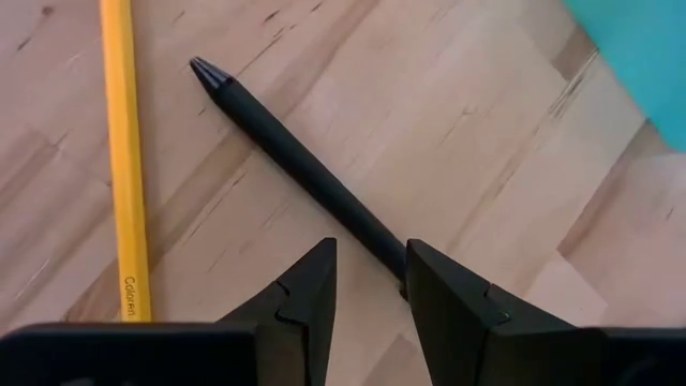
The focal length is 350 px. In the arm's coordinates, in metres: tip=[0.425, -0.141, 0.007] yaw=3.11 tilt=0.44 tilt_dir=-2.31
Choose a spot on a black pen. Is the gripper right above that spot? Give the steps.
Black pen: pixel (306, 171)
Going straight down, the gripper lands at: (364, 249)
Error right in the image ≈ -0.021 m
Error up in the image ≈ 0.027 m
Image right, in the arm's axes = (cos(yaw), sin(yaw)) = (cos(3.11), sin(3.11)) = (-1.000, 0.032)
Image up, in the arm's axes = (-sin(yaw), cos(yaw)) = (-0.032, -1.000)
Move = error right × image right + error up × image up = -0.021 × (-1.000, 0.032) + 0.027 × (-0.032, -1.000) = (0.020, -0.028) m
Target = tip + move = (0.425, -0.141) + (0.020, -0.028) = (0.445, -0.169) m
Distance to move = √(0.020² + (-0.028)²) = 0.034 m
Lined up (within 0.02 m)? 0.034 ≥ 0.02, so no
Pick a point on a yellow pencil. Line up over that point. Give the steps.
Yellow pencil: pixel (127, 161)
Going straight down, the gripper lands at: (364, 249)
Error right in the image ≈ -0.073 m
Error up in the image ≈ 0.030 m
Image right, in the arm's axes = (cos(yaw), sin(yaw)) = (cos(3.11), sin(3.11)) = (-1.000, 0.032)
Image up, in the arm's axes = (-sin(yaw), cos(yaw)) = (-0.032, -1.000)
Move = error right × image right + error up × image up = -0.073 × (-1.000, 0.032) + 0.030 × (-0.032, -1.000) = (0.072, -0.032) m
Target = tip + move = (0.425, -0.141) + (0.072, -0.032) = (0.497, -0.173) m
Distance to move = √(0.072² + (-0.032)²) = 0.079 m
Lined up before moving (within 0.02 m)? 0.079 ≥ 0.02, so no
